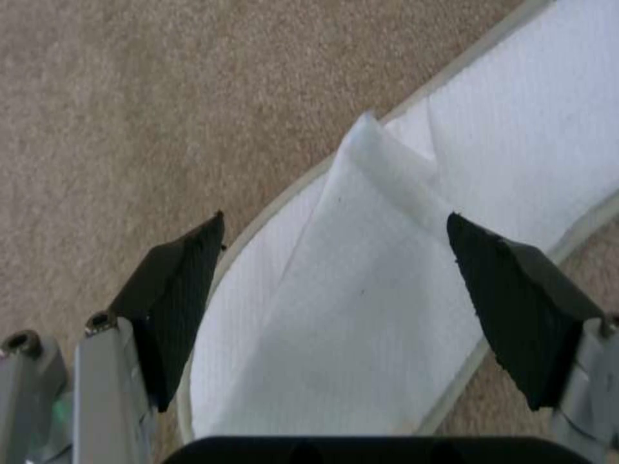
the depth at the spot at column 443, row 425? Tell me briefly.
135 mm or so.
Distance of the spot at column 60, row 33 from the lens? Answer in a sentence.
That's 212 mm.
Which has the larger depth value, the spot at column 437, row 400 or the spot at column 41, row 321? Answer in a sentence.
The farther one is the spot at column 41, row 321.
